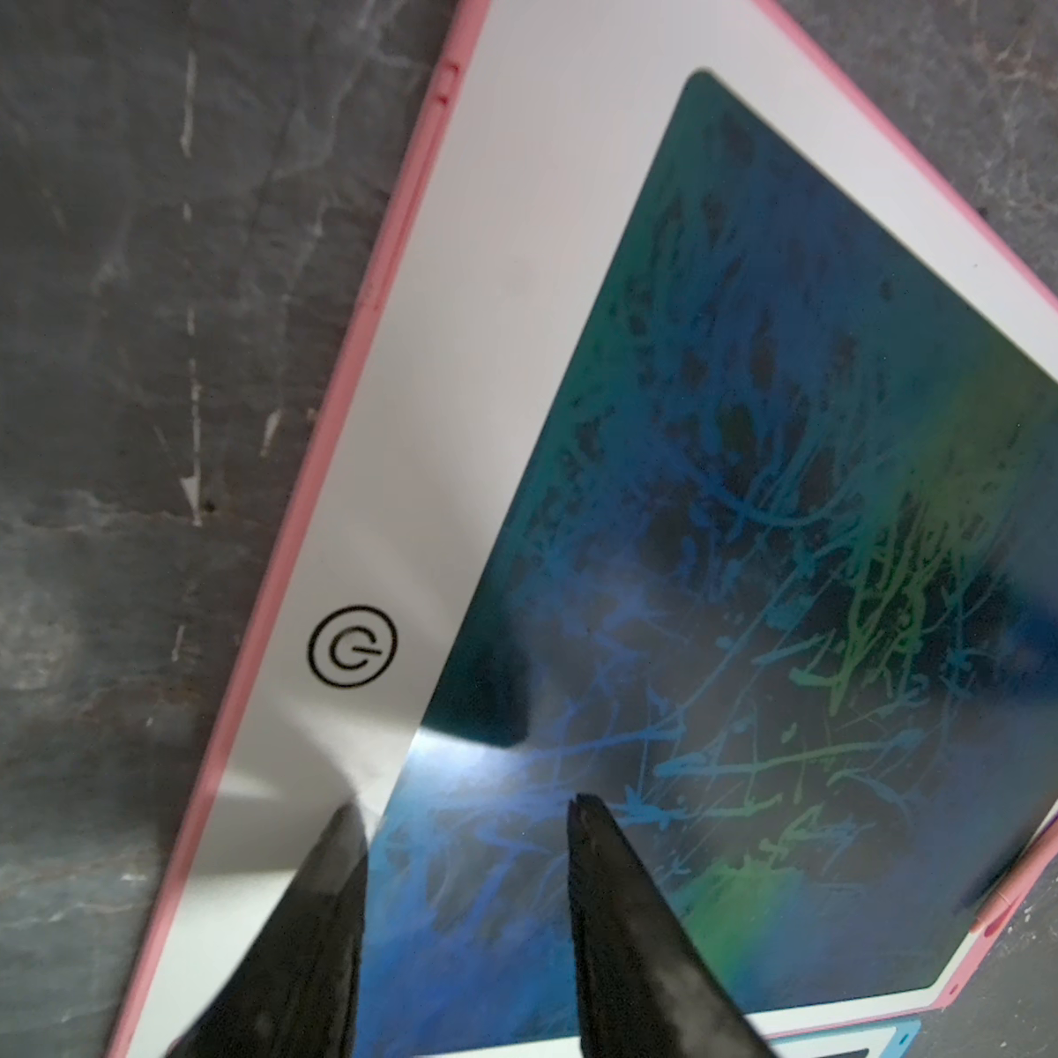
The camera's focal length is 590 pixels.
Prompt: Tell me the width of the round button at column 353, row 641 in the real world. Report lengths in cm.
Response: Around 1.3 centimeters

